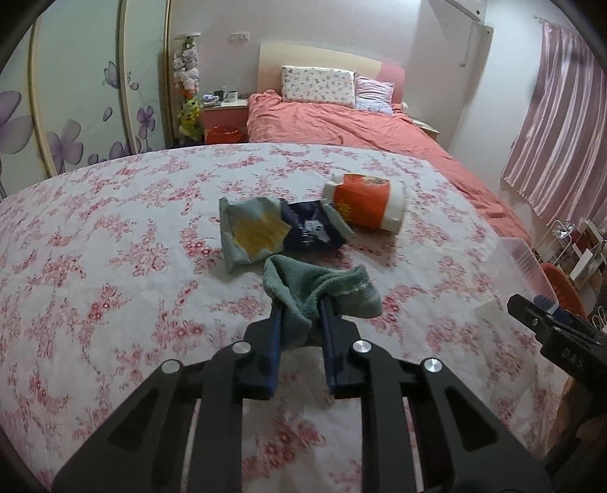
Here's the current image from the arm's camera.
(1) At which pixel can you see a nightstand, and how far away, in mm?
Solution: [224, 114], 1608 mm
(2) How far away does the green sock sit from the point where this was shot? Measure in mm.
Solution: 114 mm
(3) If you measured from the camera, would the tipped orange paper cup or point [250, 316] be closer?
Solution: Point [250, 316]
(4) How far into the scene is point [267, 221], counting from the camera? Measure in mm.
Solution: 169 mm
